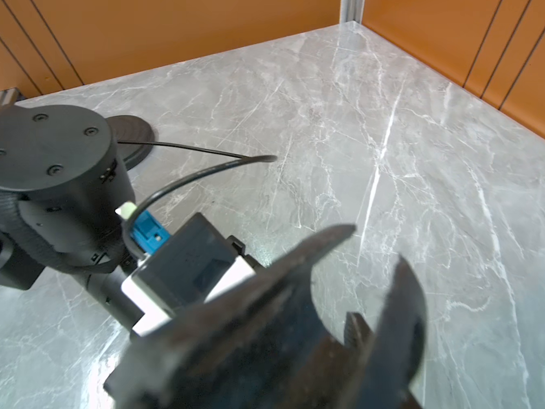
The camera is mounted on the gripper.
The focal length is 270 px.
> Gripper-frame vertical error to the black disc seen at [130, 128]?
3.6 centimeters down.
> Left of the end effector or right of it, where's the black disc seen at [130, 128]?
left
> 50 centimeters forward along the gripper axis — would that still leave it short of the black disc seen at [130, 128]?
No.
